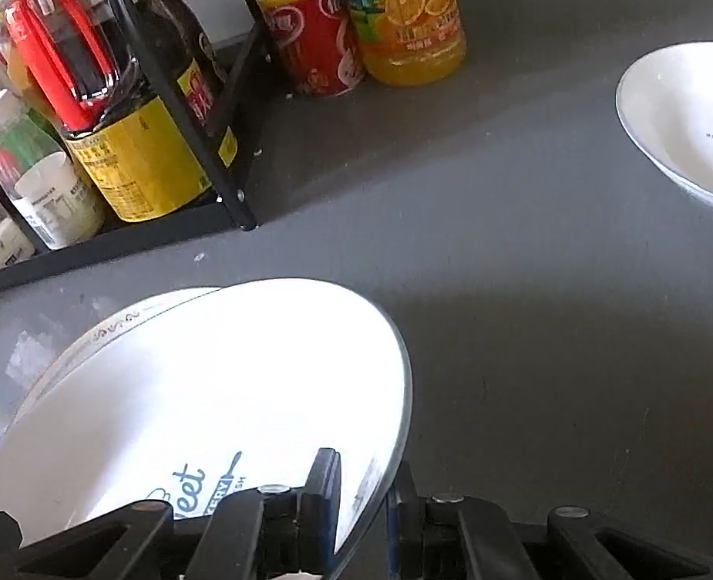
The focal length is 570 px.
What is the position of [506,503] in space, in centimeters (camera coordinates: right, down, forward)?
(5.9, 8.3, 20.7)

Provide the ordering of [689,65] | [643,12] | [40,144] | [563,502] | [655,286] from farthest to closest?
[643,12] → [40,144] → [689,65] → [655,286] → [563,502]

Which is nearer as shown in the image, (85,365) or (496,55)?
(85,365)

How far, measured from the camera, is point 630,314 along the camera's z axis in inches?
9.54

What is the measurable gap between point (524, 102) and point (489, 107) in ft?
0.08

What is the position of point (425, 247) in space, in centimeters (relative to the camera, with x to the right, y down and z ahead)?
(3.7, -2.3, 30.5)

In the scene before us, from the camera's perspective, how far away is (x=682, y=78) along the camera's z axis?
31.1 centimetres

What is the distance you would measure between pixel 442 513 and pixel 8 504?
0.18 m

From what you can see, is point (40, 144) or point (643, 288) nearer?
point (643, 288)

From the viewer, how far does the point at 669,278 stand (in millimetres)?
247

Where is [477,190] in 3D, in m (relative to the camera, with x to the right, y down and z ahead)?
(0.070, -0.058, 0.322)

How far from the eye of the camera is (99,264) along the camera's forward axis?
1.288ft

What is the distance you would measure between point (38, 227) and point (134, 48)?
0.19 metres

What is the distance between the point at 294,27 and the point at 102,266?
22.5cm

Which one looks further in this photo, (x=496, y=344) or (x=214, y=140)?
(x=214, y=140)

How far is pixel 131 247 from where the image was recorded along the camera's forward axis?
0.38 m

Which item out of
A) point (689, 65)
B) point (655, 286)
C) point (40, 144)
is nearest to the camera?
point (655, 286)

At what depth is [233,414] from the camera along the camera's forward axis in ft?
0.65

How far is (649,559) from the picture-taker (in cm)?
6.7

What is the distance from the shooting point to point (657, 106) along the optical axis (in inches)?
11.96

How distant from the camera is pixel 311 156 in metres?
0.39

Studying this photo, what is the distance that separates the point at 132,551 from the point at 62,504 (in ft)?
0.51

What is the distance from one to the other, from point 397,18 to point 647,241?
0.747ft
